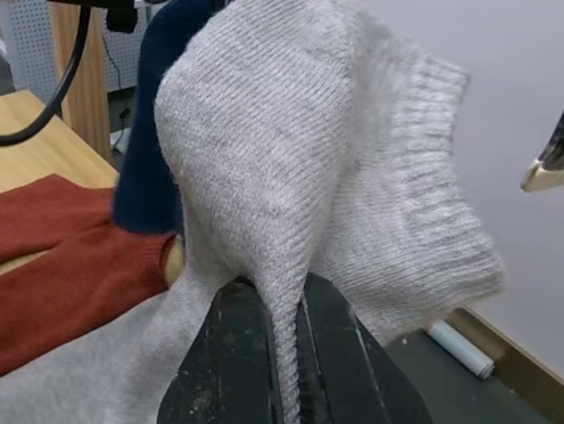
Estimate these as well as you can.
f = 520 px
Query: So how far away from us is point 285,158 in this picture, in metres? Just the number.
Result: 0.093
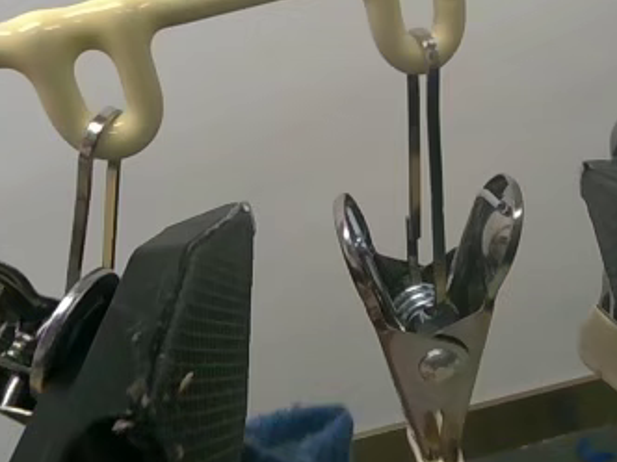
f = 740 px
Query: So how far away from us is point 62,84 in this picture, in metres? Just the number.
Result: 0.118
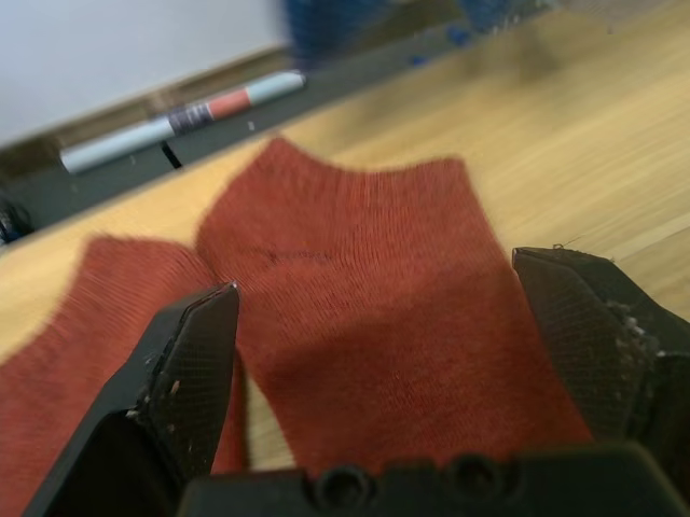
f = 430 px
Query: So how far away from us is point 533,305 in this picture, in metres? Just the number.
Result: 0.101
